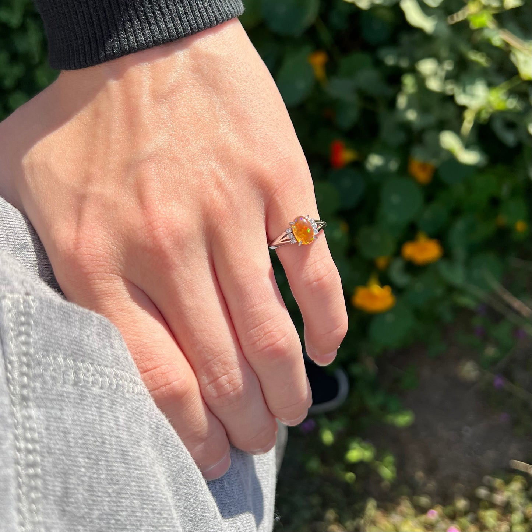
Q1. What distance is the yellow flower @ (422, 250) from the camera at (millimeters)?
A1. 842 mm

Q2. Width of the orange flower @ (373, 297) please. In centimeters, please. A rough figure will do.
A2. 4 cm

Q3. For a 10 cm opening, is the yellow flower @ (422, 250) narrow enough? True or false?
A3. true

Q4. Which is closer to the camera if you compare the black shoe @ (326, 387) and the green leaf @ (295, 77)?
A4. the green leaf

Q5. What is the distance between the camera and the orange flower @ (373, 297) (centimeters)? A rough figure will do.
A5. 84 cm

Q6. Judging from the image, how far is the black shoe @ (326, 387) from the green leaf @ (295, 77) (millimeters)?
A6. 385 mm

